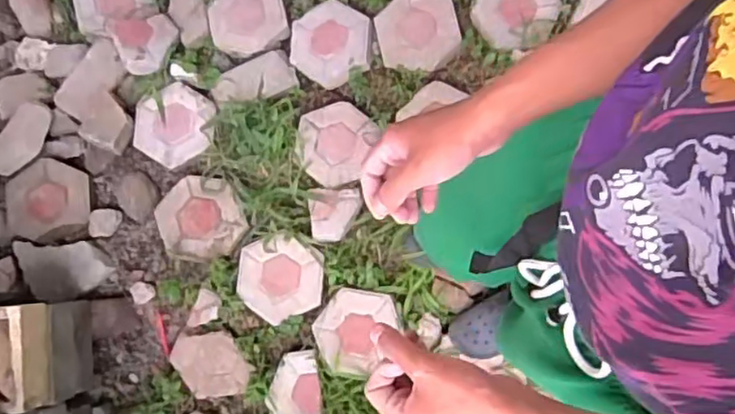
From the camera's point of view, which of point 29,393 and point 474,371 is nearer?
point 474,371

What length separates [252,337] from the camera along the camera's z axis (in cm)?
148.6

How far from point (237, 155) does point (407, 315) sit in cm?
55.3

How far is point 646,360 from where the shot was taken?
336 mm

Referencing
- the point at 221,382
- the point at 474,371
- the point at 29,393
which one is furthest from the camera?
the point at 221,382

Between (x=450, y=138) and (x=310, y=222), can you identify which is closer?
(x=450, y=138)

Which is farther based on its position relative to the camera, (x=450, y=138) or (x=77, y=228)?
(x=77, y=228)

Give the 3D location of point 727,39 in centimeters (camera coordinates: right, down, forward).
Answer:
(16.5, -7.7, 29.3)

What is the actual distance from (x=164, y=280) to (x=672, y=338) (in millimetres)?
1281

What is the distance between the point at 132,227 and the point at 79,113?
317mm

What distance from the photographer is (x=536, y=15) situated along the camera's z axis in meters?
1.571

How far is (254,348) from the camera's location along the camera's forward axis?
4.862 feet

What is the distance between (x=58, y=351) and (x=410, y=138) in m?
1.151

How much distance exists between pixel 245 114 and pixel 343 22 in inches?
13.25

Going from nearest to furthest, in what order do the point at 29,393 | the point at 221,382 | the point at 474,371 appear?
1. the point at 474,371
2. the point at 29,393
3. the point at 221,382

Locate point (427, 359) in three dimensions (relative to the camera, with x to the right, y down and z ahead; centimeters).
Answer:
(4.4, 11.2, 47.2)

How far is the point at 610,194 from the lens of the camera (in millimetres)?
374

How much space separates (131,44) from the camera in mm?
1552

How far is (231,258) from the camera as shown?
4.945ft

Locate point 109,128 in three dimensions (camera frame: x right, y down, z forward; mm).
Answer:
(-610, -185, 1506)

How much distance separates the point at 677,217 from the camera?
33.4 centimetres

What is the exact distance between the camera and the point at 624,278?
368 millimetres

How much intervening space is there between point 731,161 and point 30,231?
1523 millimetres
